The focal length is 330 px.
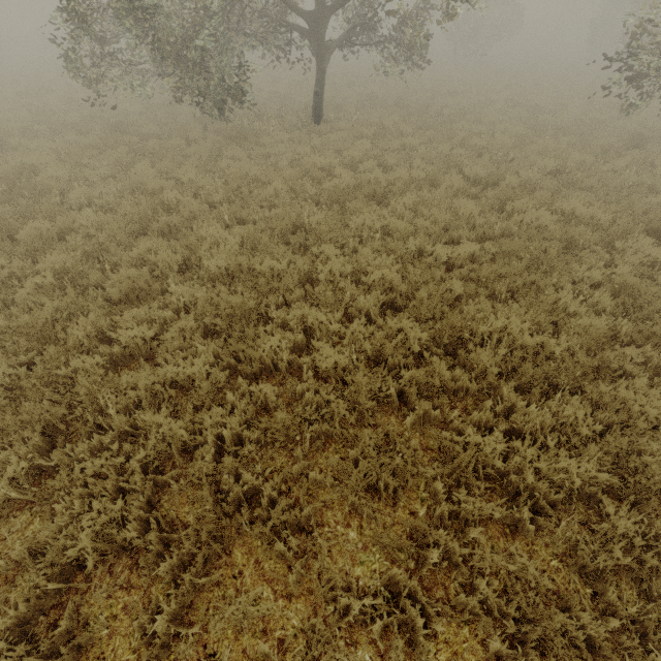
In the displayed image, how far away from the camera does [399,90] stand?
794 inches

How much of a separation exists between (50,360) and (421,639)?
4840mm

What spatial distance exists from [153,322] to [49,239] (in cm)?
418

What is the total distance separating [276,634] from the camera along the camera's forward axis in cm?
267

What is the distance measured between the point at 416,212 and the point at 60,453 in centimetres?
758

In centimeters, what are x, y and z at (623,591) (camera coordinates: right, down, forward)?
(256, 228, 289)

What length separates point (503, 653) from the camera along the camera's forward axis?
251 centimetres

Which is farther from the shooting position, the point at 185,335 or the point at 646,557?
the point at 185,335

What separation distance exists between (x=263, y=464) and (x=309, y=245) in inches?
176

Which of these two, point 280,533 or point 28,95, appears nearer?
point 280,533

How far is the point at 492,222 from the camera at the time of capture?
24.0 ft

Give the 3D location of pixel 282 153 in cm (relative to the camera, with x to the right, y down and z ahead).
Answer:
(-158, -583, 1088)

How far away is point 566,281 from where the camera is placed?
563cm

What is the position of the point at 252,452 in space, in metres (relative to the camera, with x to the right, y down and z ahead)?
(-0.81, 1.26, 3.41)

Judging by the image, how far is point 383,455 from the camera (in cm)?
345

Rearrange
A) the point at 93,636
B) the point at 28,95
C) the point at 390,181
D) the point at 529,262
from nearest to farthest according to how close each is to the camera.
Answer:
the point at 93,636 < the point at 529,262 < the point at 390,181 < the point at 28,95

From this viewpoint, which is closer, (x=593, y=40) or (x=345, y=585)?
(x=345, y=585)

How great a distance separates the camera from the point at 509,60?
34.9 m

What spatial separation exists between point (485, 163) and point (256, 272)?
7.76 metres

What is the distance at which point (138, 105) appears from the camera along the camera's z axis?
53.3ft

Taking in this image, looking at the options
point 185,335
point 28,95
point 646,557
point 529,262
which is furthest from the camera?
point 28,95

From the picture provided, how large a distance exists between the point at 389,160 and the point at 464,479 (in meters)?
9.50

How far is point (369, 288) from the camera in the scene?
19.4ft
